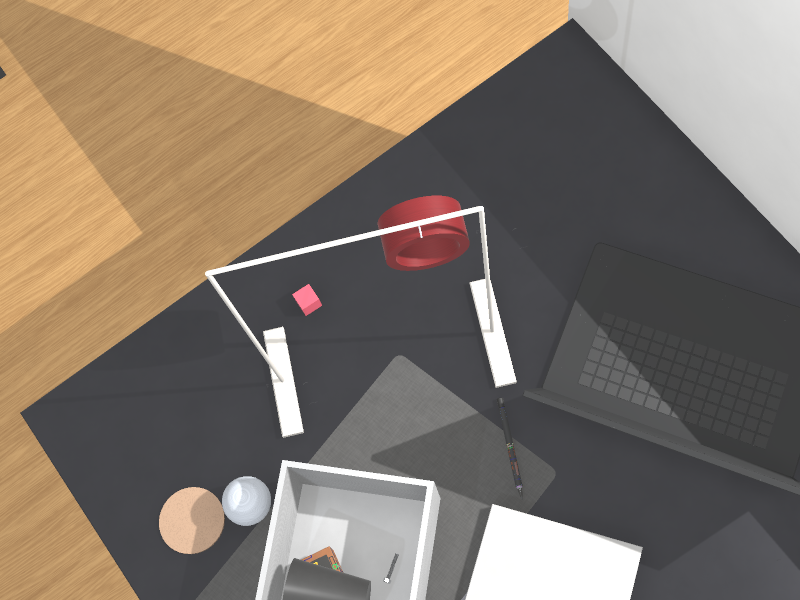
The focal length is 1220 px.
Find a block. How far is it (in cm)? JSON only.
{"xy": [307, 299], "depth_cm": 176.0}
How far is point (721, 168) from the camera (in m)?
1.784
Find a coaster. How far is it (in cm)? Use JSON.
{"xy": [191, 520], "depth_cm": 169.4}
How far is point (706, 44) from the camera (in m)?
1.586
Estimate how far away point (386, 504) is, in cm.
167.4
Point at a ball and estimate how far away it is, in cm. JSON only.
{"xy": [246, 501], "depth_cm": 163.2}
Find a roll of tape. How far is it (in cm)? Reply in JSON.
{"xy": [425, 249], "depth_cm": 145.8}
